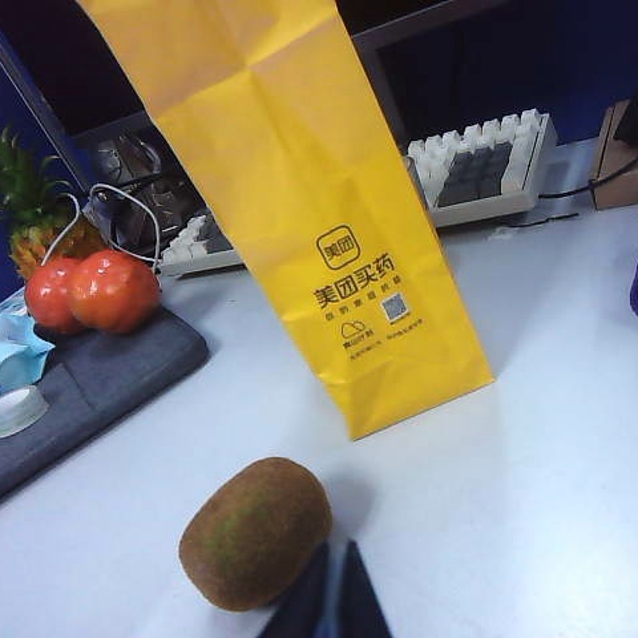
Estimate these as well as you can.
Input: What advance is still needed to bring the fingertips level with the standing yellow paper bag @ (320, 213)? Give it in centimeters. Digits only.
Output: 21.8
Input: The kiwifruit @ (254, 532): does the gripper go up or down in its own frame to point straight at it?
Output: down
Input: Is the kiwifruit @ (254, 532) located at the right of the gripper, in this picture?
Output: No
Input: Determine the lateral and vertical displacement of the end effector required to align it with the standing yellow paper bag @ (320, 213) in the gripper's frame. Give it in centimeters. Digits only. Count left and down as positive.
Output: 3.1, 3.0
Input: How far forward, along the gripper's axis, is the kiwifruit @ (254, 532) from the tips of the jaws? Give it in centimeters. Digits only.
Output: 11.4
